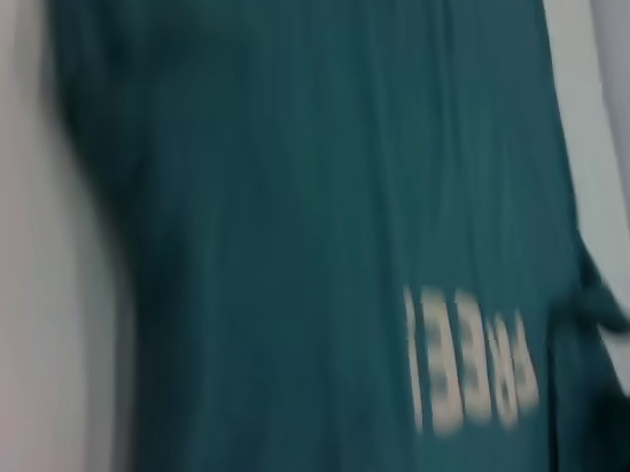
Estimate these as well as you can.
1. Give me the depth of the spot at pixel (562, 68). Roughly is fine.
69 centimetres.
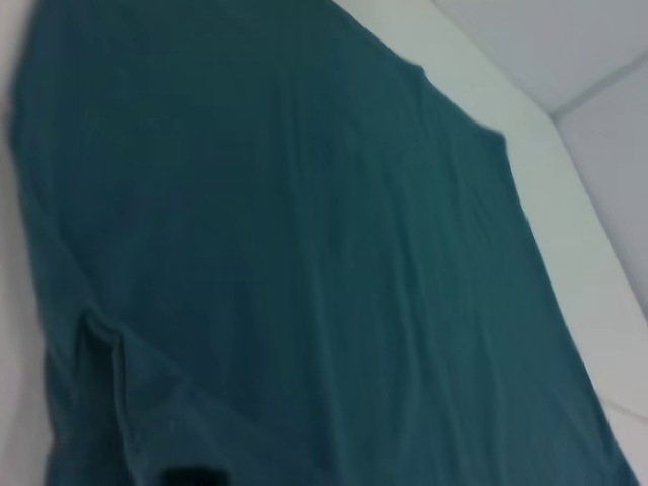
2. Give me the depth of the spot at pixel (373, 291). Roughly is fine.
38 centimetres.
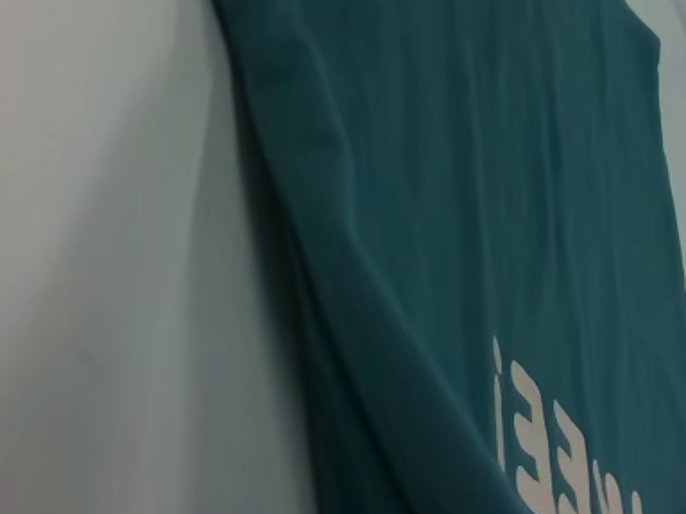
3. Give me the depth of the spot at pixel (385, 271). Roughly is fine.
31 centimetres.
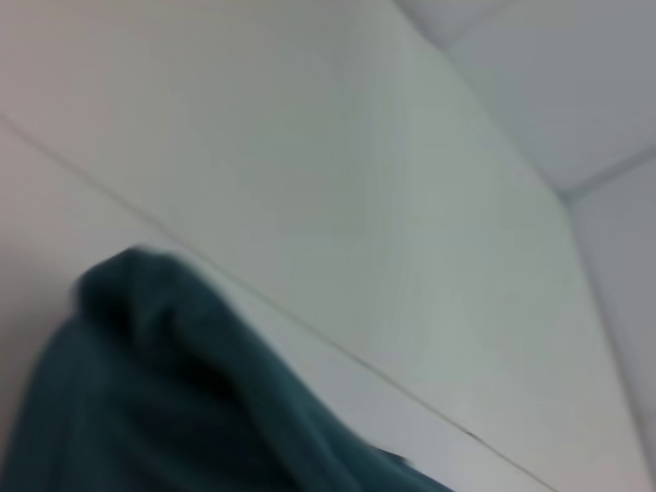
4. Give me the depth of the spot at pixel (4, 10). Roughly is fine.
36 centimetres.
